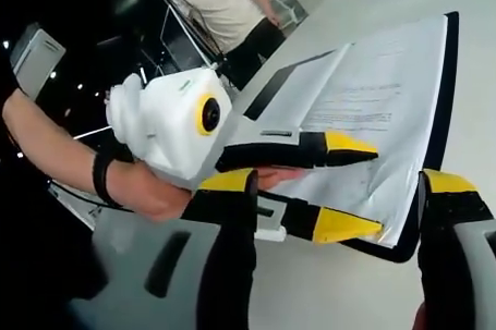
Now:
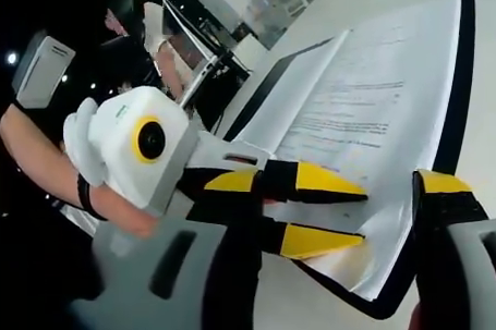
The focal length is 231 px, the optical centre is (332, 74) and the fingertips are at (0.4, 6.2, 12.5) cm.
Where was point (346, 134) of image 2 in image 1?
[356, 124]
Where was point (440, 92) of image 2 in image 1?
[431, 93]
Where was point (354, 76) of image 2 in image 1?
[359, 80]
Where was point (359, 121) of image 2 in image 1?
[367, 113]
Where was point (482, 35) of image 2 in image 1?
[463, 49]
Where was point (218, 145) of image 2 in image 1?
[254, 126]
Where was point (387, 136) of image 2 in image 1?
[392, 123]
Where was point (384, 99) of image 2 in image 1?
[386, 96]
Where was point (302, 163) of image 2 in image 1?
[329, 134]
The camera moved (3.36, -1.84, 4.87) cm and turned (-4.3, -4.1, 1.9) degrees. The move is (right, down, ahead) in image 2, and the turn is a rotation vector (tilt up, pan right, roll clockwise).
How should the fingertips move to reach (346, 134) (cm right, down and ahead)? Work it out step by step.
Match in image 1: (356, 124)
Lens distortion: small
With the camera's turn undone = (356, 124) rotated by (4.3, 4.1, -1.9) degrees = (374, 105)
Shift in y = 105 - 134 = -29 px
Pixels from centre = 105 - 74 = 31 px
Depth = (focal length · move down - pixels from centre · move ahead) / shift = (231 · (-1.84) - 31 · 4.87) / (-29) = (-425.04 - 150.97) / (-29) = -576.01 / (-29) = 19.9 cm
Right of the camera = (x - centre x) · depth / focal length = (346 - 332) · 19.9 / 231 = 1.2 cm
Down from the camera = (y - centre y) · depth / focal length = (134 - 74) · 19.9 / 231 = 5.2 cm
Offset = (right, down, depth) - fingertips = (1.2, 5.2, 19.9) - (0.4, 6.2, 12.5) = (0.8, -1.0, 7.4) cm
Between the fingers? no
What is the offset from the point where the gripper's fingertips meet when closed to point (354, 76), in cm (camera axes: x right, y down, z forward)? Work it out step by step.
Match in image 1: (359, 80)
Lens distortion: small
With the camera's turn undone = (359, 80) rotated by (4.3, 4.1, -1.9) degrees = (376, 61)
Shift in x = 376 - 354 = 22 px
Pixels from centre = 376 - 332 = 44 px
Depth = (focal length · move right - pixels from centre · move ahead) / shift = (231 · 3.36 - 44 · 4.87) / 22 = (776.16 - 214.28) / 22 = 561.88 / 22 = 25.5 cm
Right of the camera = (x - centre x) · depth / focal length = (354 - 332) · 25.5 / 231 = 2.4 cm
Down from the camera = (y - centre y) · depth / focal length = (76 - 74) · 25.5 / 231 = 0.2 cm
Offset = (right, down, depth) - fingertips = (2.4, 0.2, 25.5) - (0.4, 6.2, 12.5) = (2.0, -6.0, 13.0) cm
Between the fingers? no
